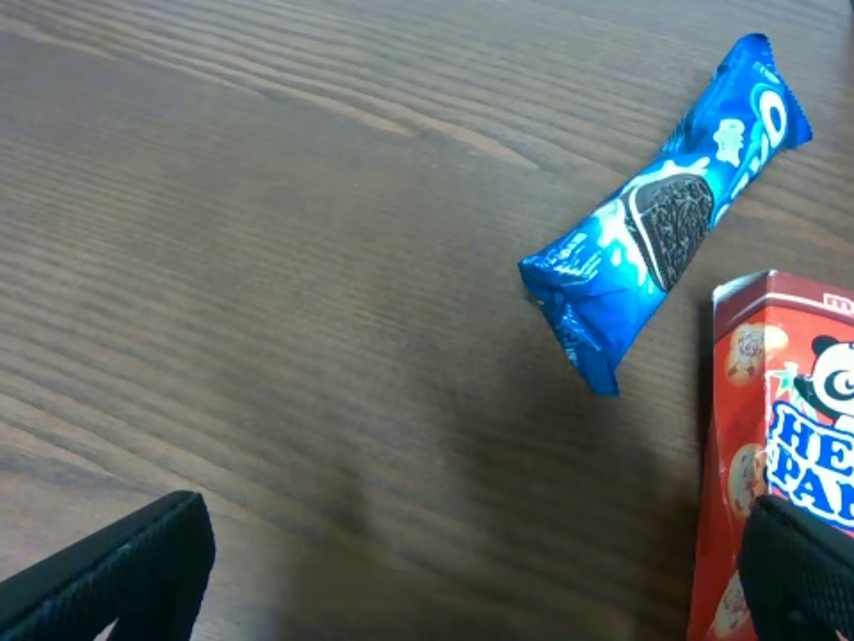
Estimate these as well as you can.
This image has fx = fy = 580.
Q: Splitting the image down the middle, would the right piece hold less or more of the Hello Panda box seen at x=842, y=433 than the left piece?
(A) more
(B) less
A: A
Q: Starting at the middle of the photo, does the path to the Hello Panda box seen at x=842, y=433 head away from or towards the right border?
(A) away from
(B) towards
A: B
